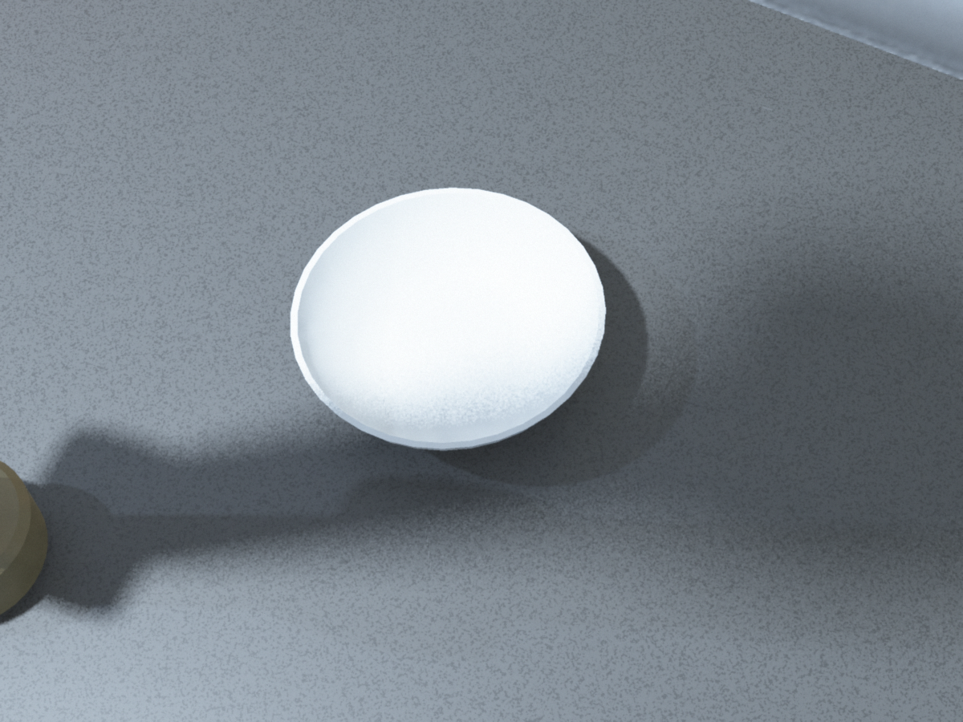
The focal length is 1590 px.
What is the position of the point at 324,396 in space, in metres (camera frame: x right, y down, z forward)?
(-0.070, 0.016, 0.711)

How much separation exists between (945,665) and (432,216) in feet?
1.031

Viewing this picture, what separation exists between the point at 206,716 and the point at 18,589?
0.335 feet

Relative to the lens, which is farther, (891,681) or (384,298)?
(384,298)

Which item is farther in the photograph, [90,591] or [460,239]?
[460,239]

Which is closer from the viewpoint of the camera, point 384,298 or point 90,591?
point 90,591

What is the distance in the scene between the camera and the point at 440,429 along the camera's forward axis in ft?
2.395

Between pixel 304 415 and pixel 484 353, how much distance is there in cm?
9.0

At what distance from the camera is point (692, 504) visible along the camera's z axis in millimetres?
713

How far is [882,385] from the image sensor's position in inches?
29.23

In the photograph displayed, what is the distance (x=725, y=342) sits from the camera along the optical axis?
0.759 m

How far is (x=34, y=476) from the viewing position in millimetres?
736

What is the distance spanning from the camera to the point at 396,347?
2.497ft

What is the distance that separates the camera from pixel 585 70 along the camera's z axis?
33.75 inches

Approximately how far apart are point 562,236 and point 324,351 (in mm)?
125

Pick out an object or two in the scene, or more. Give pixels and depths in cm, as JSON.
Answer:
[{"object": "bowl", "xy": [448, 318], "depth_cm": 76.9}]

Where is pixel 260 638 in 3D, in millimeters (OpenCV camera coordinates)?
(-95, 120, 688)

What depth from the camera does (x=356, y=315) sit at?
76.5cm
